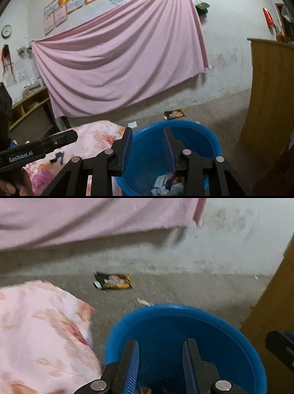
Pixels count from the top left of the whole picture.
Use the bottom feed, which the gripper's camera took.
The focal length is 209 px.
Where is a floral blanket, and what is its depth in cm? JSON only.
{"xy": [5, 322], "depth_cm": 21.0}
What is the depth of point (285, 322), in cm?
67.3
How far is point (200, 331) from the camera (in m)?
0.417
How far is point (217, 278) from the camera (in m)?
1.673
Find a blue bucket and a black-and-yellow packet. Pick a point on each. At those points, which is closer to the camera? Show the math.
Blue bucket: pixel (225, 336), depth ~ 39.5 cm
Black-and-yellow packet: pixel (114, 281), depth ~ 120.3 cm
Comparison: 39.5 < 120.3
Closer: blue bucket
